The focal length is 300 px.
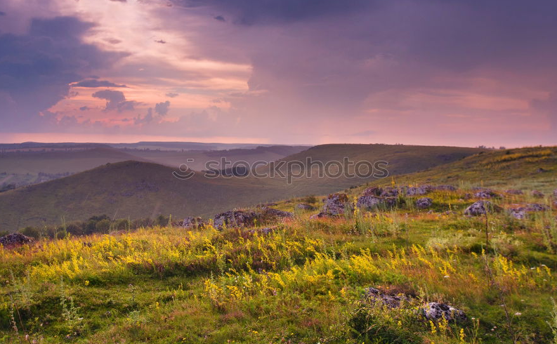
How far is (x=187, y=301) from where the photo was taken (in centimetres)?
772

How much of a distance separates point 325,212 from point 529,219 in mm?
10153

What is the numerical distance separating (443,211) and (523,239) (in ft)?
24.0

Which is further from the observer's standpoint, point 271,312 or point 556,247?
point 556,247

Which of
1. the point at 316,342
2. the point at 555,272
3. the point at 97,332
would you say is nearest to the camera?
the point at 316,342

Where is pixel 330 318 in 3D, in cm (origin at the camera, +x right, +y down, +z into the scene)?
(105, 298, 612)

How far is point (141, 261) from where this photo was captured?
1057cm

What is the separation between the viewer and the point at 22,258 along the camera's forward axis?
1158cm

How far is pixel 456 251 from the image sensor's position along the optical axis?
996 cm

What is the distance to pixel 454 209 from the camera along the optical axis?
18.5 metres

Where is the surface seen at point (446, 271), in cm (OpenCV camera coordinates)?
(446, 265, 801)

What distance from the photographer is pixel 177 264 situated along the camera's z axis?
10.7m

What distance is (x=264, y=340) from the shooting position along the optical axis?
5.68m

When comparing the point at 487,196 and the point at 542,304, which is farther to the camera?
the point at 487,196

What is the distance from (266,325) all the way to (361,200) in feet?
56.2

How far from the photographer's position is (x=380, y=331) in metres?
5.01

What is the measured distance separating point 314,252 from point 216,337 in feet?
18.6

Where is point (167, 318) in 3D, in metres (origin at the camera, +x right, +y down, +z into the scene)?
(-2.47, 3.29, 6.77)

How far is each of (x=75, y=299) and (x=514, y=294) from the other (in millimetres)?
10604

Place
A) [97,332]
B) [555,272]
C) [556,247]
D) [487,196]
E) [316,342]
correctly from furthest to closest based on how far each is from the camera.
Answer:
[487,196] → [556,247] → [555,272] → [97,332] → [316,342]

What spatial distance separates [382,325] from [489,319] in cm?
266

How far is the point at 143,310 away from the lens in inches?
296

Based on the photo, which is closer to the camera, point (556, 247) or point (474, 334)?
point (474, 334)
